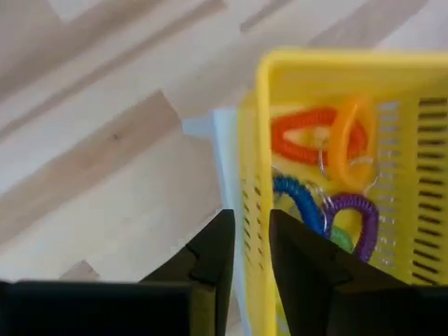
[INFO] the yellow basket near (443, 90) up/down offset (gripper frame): 4 cm up
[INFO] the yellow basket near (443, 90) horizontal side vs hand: right
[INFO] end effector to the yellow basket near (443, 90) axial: 7 cm
